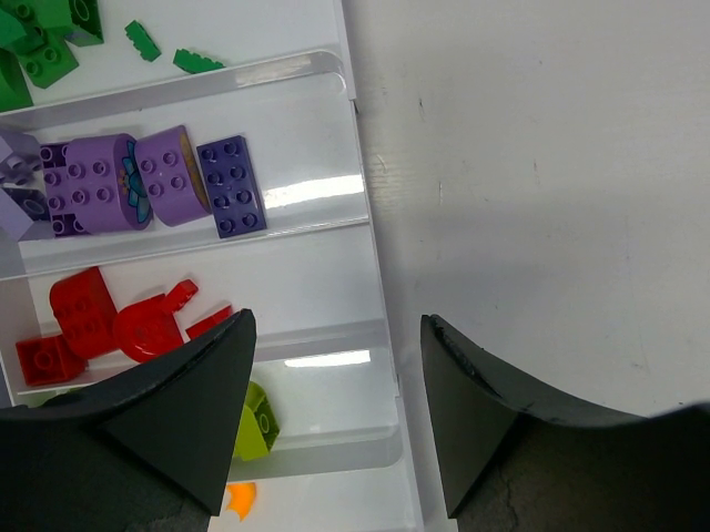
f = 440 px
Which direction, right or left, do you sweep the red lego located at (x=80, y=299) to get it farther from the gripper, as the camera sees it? Left
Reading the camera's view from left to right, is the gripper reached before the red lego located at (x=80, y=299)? No
